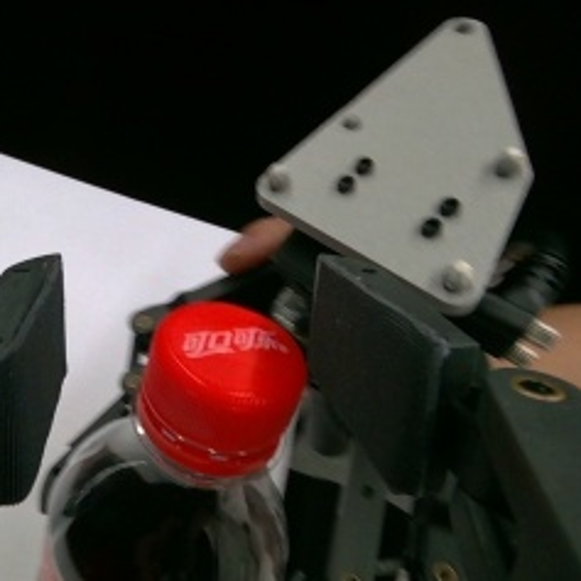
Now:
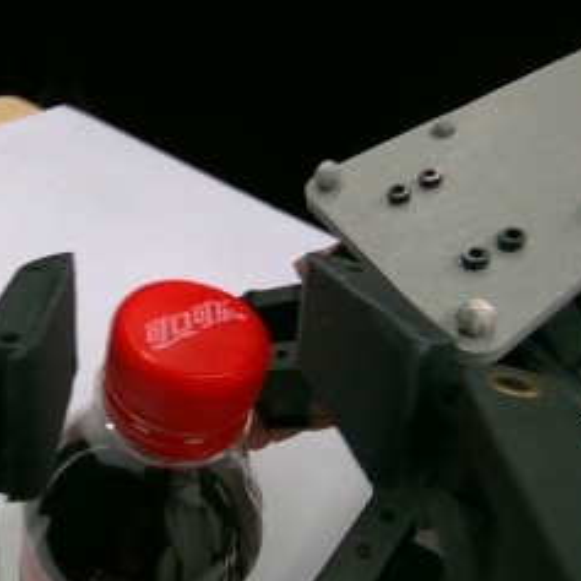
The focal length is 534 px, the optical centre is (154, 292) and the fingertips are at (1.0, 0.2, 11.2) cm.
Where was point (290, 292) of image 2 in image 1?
[220, 288]
